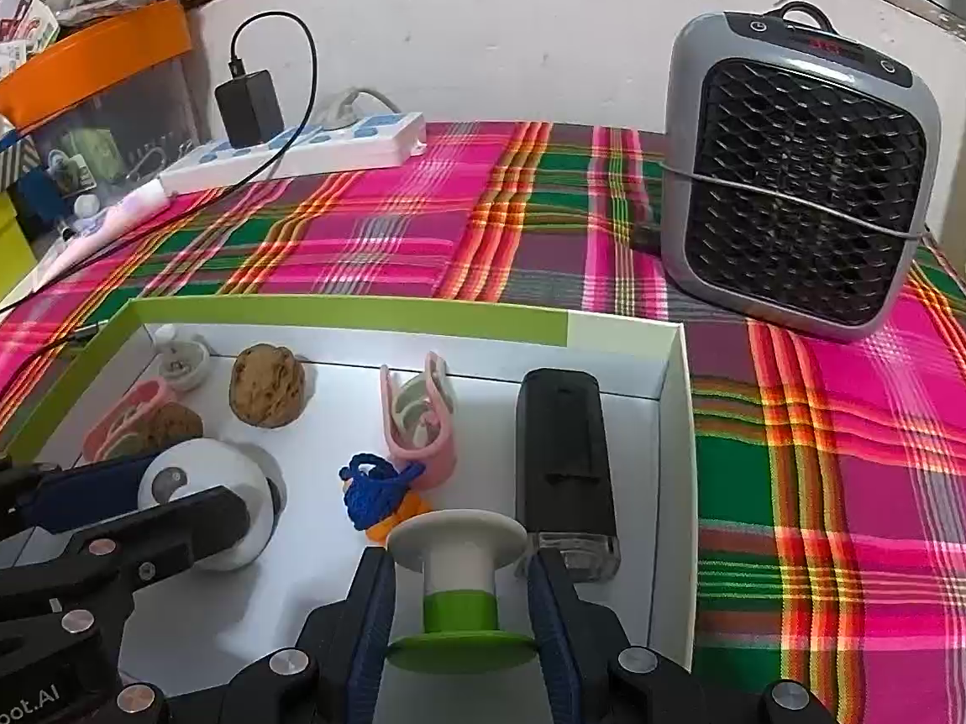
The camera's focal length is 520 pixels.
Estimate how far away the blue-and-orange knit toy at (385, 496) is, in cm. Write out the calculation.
True size ≈ 2.0 cm
Edges: (344, 503), (414, 492)
Size in the image = √((414 - 344)² + (503 - 492)²) = 71 px
Depth = focal length × true size / size in the image = 520 × 2.0 / 71 = 14.6 cm
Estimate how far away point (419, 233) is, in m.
0.27
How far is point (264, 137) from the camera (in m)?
0.38
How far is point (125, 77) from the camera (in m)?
0.36
